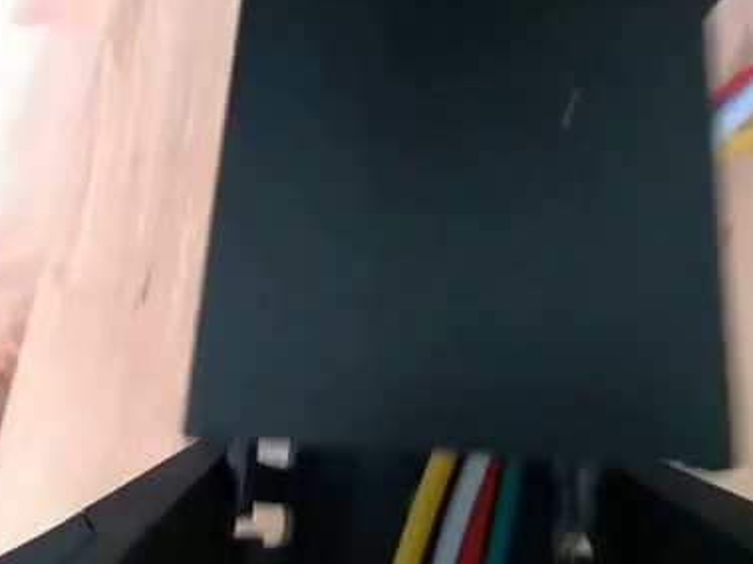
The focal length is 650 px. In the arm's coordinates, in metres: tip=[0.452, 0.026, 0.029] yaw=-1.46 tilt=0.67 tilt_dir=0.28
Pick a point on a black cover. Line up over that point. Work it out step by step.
Black cover: at (543, 310)
Spot straight below the gripper: (416, 466)
Gap right in the image ≈ 0.018 m
Gap up in the image ≈ 0.013 m
Image right, in the arm's axes = (cos(yaw), sin(yaw)) = (cos(-1.46), sin(-1.46)) = (0.111, -0.994)
Image up, in the arm's axes = (-sin(yaw), cos(yaw)) = (0.994, 0.111)
Move = gap right × image right + gap up × image up = 0.018 × (0.111, -0.994) + 0.013 × (0.994, 0.111) = (0.015, -0.016) m
New position = tip + move = (0.452, 0.026) + (0.015, -0.016) = (0.467, 0.010) m
Length of the move = √(0.015² + (-0.016)²) = 0.022 m
Lined up before the move (within 0.02 m)? 0.022 ≥ 0.02, so no
